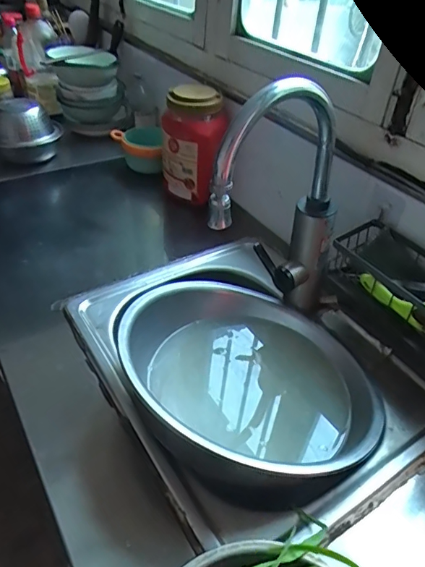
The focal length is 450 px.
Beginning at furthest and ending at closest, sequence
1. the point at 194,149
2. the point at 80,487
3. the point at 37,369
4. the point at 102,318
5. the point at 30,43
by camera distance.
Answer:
1. the point at 30,43
2. the point at 194,149
3. the point at 102,318
4. the point at 37,369
5. the point at 80,487

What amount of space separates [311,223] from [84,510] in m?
0.482

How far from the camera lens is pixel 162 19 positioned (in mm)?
1097

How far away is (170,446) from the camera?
1.732 ft

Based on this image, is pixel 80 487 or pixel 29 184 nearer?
pixel 80 487

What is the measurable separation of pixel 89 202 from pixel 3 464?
104.5cm

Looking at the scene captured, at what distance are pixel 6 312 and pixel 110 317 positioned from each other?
0.644ft

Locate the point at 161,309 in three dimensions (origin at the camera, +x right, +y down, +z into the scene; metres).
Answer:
(-0.078, 0.039, 0.683)

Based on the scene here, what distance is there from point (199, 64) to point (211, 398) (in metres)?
0.765

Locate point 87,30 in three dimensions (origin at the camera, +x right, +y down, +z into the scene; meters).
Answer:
(-0.376, -0.758, 1.343)

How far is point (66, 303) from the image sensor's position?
715 mm

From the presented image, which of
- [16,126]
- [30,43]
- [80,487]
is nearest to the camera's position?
[80,487]

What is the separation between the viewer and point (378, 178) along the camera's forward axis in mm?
673

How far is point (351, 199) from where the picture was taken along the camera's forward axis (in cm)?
70.9

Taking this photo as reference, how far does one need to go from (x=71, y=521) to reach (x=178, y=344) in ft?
0.863

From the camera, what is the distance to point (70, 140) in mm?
1130

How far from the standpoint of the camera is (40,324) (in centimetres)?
70.6

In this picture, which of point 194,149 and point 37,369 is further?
point 194,149

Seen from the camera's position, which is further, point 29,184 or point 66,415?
point 29,184

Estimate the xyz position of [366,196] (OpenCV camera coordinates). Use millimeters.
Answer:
(239, -136, 697)

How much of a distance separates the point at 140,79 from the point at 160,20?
0.160 metres

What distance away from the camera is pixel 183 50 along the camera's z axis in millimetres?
1052

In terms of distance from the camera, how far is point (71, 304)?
71.3 cm
